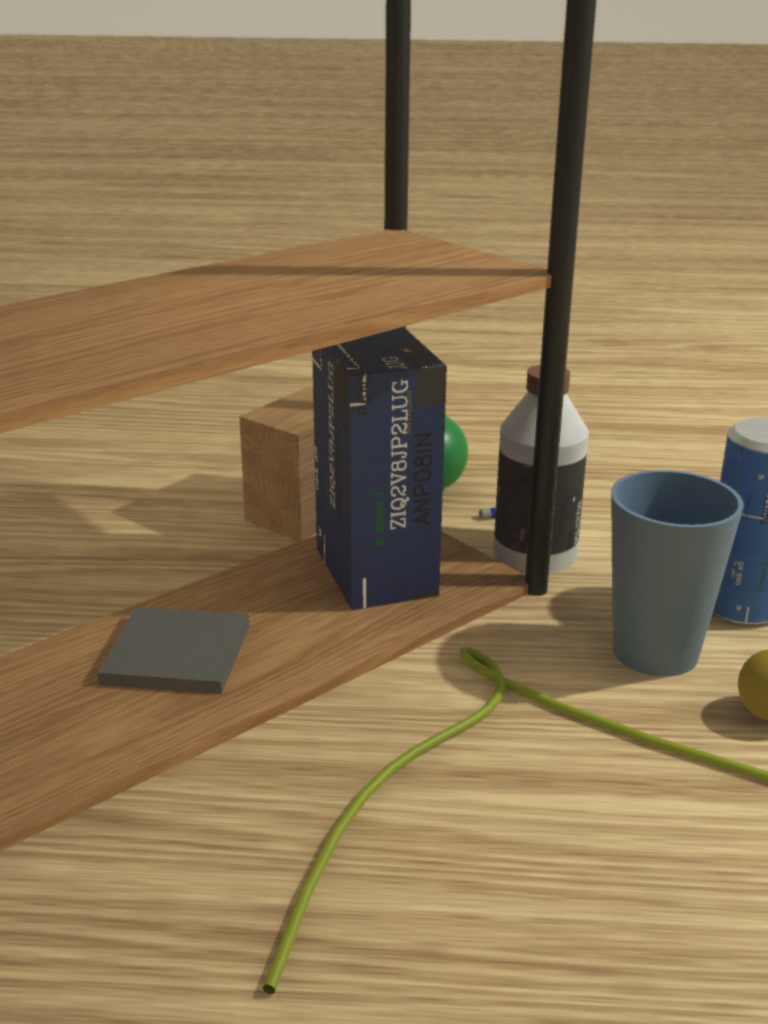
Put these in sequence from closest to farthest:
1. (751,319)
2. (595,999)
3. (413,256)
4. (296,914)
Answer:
(595,999), (296,914), (413,256), (751,319)

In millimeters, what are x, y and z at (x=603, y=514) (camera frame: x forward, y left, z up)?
(927, -177, -2)

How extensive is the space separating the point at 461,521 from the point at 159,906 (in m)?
0.438

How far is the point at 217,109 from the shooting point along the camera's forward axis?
9.648 feet

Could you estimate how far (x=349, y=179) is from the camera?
7.027 feet

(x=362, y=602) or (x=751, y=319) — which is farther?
(x=751, y=319)

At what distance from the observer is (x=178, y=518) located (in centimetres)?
91.5

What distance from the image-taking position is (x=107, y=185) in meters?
2.077

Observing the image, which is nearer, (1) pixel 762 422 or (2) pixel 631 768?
(2) pixel 631 768

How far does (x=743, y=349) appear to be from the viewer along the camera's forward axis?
129.2 centimetres

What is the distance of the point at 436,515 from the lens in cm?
76.6

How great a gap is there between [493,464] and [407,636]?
0.980ft

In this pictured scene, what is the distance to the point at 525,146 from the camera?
247.7 centimetres

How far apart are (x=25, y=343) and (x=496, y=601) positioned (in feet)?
1.194

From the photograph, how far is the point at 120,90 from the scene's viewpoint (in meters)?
3.263

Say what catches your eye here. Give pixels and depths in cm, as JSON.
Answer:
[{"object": "cup", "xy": [667, 565], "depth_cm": 68.1}, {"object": "tile", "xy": [175, 650], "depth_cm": 71.9}]

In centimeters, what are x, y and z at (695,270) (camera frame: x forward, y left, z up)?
(158.9, -43.1, 33.4)

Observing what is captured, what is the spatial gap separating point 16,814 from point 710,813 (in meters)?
0.367
